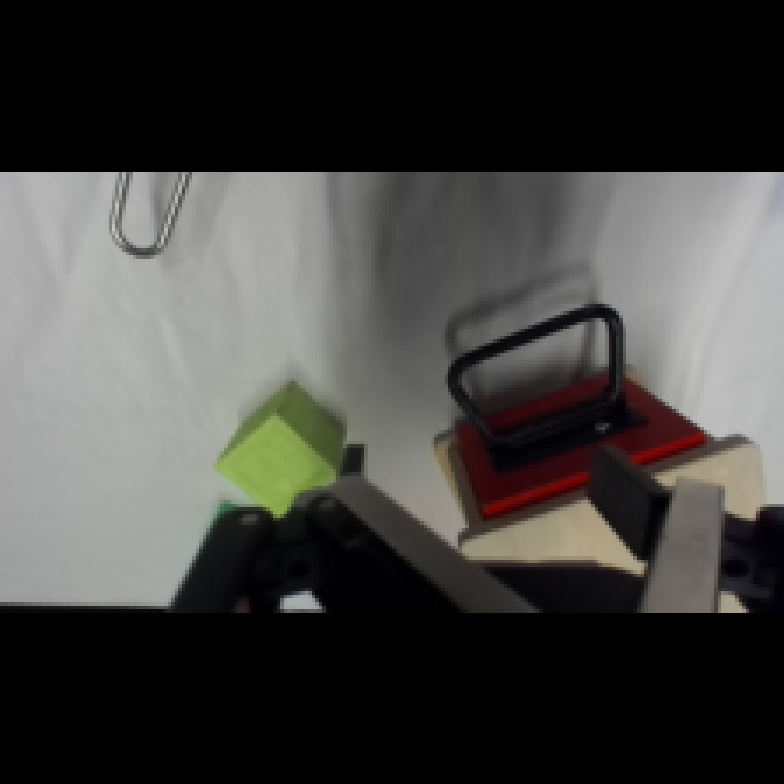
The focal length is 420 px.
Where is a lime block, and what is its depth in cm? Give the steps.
Position in the image: (278, 449)
Opposite edges: (249, 494), (323, 410)
Size in the image = sqrt((323 - 249)**2 + (494 - 410)**2) = 112 px
Physical size ~ 7.3 cm
Distance = focal length * physical size / size in the image = 420 * 7.3 / 112 = 27.4 cm
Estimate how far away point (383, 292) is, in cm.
27.4
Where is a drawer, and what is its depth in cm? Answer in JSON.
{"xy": [579, 474], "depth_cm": 22.4}
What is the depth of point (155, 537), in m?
0.347
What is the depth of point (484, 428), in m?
0.257
